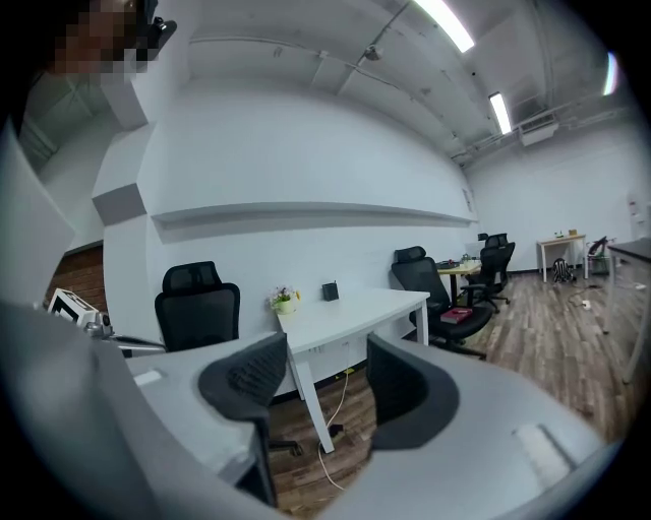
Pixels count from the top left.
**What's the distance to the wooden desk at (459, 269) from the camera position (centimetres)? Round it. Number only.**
133

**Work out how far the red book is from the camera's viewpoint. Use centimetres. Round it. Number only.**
90

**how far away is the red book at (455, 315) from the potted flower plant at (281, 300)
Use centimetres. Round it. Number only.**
124

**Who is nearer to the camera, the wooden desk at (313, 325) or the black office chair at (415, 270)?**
wooden desk

